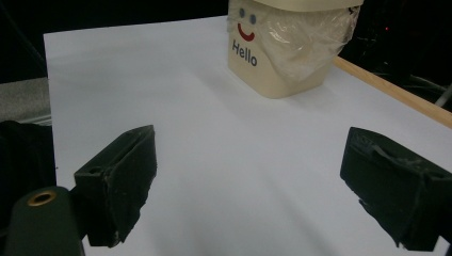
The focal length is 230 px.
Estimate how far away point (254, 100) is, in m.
0.364
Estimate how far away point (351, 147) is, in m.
0.085
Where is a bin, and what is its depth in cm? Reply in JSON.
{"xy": [291, 34], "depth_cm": 29.9}
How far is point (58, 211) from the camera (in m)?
0.057
